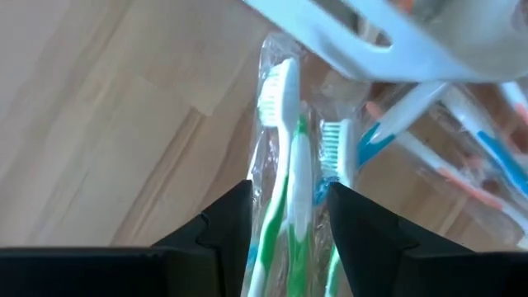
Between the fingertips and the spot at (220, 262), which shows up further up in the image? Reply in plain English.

In the image, the fingertips appear further up.

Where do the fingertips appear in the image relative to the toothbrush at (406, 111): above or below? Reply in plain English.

In the image, the fingertips are below the toothbrush at (406, 111).

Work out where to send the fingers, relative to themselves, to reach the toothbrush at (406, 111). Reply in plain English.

Looks like 6.6 cm right, 2.6 cm up and 4.6 cm forward.

